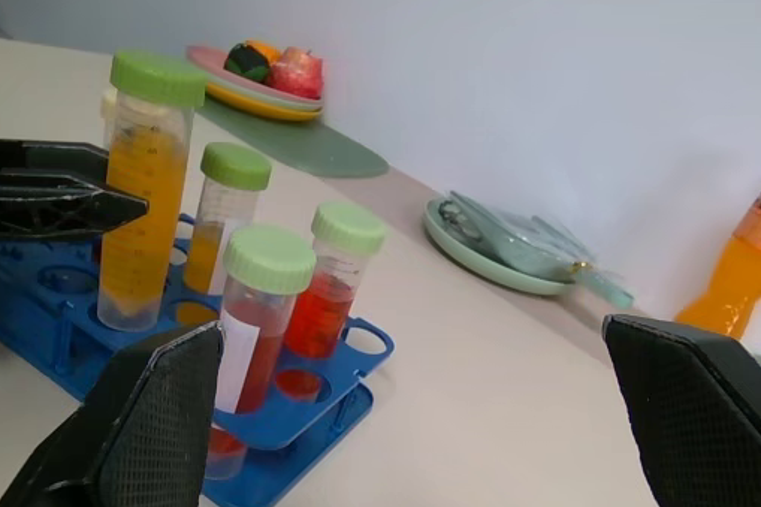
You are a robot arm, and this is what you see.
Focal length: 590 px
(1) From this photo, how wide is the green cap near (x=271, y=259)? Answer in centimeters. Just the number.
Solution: 3.2
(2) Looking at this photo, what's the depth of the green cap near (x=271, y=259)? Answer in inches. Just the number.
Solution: 8.4
